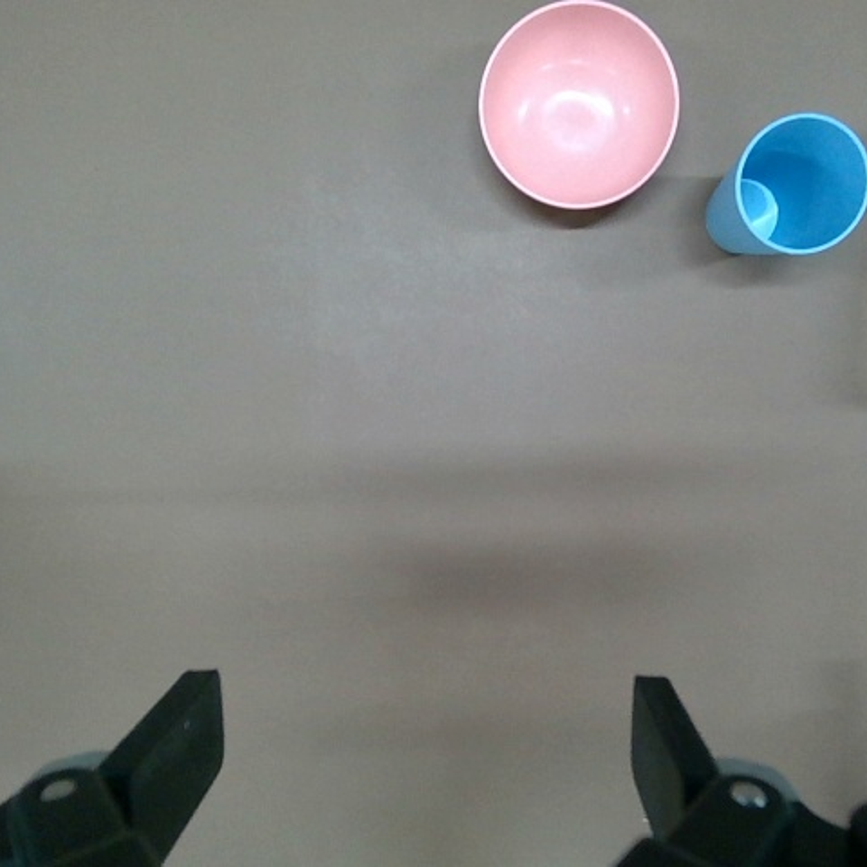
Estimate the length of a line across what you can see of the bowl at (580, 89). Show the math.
Actual size: about 13.6 cm
Edge pixels: (479, 104), (678, 104)
Size in the image = 678 - 479 = 199 px
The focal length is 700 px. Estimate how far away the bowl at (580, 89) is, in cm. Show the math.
Distance = focal length * actual size / size in the image = 700 * 13.6 / 199 = 47.8 cm
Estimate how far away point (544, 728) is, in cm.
58.1
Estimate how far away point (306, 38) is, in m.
0.516
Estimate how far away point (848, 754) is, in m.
0.582
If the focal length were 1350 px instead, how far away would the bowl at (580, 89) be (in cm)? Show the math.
Distance = focal length * actual size / size in the image = 1350 * 13.6 / 199 = 92.3 cm
